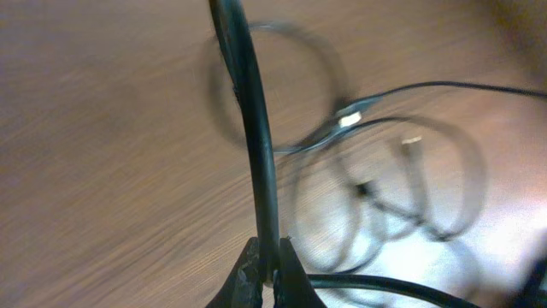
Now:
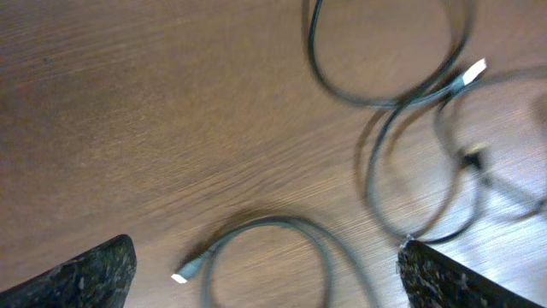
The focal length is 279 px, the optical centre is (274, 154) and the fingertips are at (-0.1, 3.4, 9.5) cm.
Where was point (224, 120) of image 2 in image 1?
[130, 180]
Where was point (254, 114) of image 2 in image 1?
[164, 171]
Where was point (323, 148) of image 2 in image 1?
[240, 197]
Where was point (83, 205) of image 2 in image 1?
out of view
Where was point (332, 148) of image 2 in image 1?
[249, 196]
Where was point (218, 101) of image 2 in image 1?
[121, 161]
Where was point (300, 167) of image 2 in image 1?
[219, 220]
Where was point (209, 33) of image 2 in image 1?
[106, 92]
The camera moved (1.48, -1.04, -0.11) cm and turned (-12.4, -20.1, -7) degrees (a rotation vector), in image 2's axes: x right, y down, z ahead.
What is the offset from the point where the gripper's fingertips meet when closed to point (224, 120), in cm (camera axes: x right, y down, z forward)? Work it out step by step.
In image 1: (130, 180)
Lens distortion: small, but there's too little parallax to triangulate reliably
Depth by eye ≈ 28.1 cm
Right of the camera = (x − centre x) × depth / focal length = (224 − 274) × 28.1 / 279 = -5.0 cm
Down from the camera = (y − centre y) × depth / focal length = (120 − 154) × 28.1 / 279 = -3.4 cm
From the fingertips = (right, down, depth) − fingertips = (-5.0, -3.4, 28.1) − (-0.1, 3.4, 9.5) = (-4.9, -6.8, 18.6) cm
Would the fingertips close on that exact spot? no
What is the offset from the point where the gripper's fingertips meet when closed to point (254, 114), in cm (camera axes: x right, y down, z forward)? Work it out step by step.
In image 1: (164, 171)
Lens distortion: small
With the camera's turn undone = (164, 171) rotated by (12.4, 20.1, 7) degrees = (269, 104)
Shift in x = 269 − 254 = 15 px
Pixels from centre = 269 − 274 = -5 px
Depth = (focal length × move right − pixels from centre × move ahead) / shift = (279 × 1.48 − (-5) × (-0.11)) / 15 = (412.92 − 0.55) / 15 = 412.37 / 15 = 27.5 cm
Right of the camera = (x − centre x) × depth / focal length = (254 − 274) × 27.5 / 279 = -2.0 cm
Down from the camera = (y − centre y) × depth / focal length = (114 − 154) × 27.5 / 279 = -3.9 cm
From the fingertips = (right, down, depth) − fingertips = (-2.0, -3.9, 27.5) − (-0.1, 3.4, 9.5) = (-1.9, -7.3, 18.0) cm
Would the fingertips close on that exact spot? no
